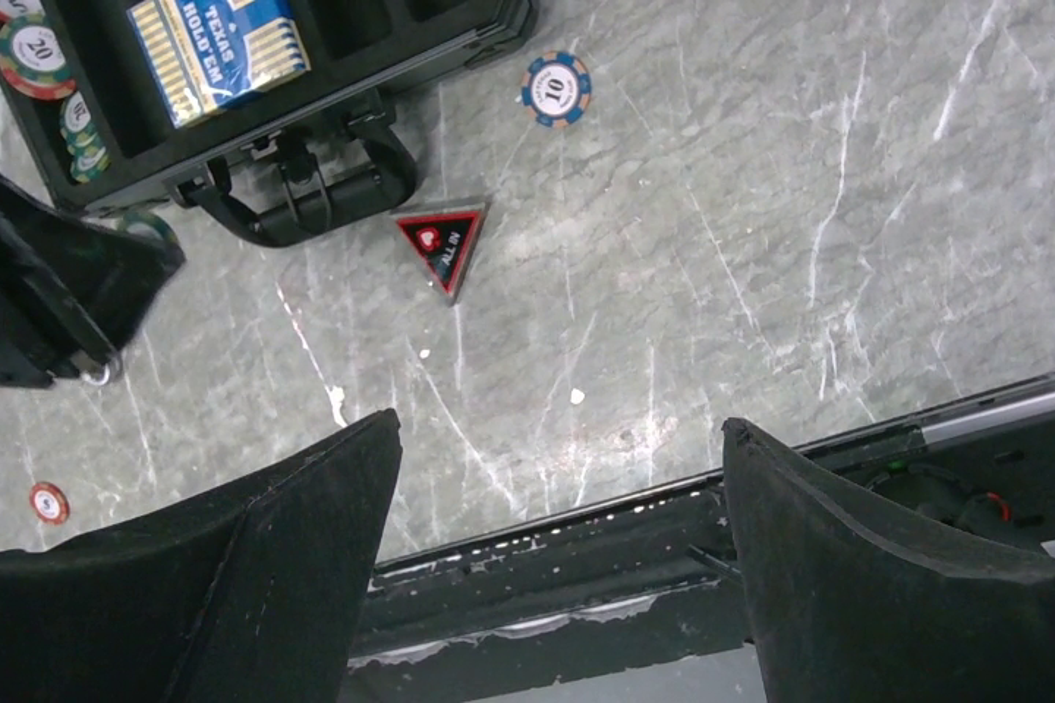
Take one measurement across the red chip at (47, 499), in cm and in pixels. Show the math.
Physical size ≈ 4.0 cm
Opposite edges: (37, 483), (62, 523)
Size in the image = √((62 − 37)² + (523 − 483)²) = 47 px
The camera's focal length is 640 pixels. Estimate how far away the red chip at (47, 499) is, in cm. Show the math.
Distance = focal length × physical size ÷ size in the image = 640 × 4.0 ÷ 47 = 54.5 cm
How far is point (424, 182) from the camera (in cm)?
39.4
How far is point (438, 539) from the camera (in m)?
0.459
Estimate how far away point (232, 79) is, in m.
0.340
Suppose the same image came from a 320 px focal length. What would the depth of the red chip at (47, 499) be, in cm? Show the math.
Distance = focal length × physical size ÷ size in the image = 320 × 4.0 ÷ 47 = 27.2 cm
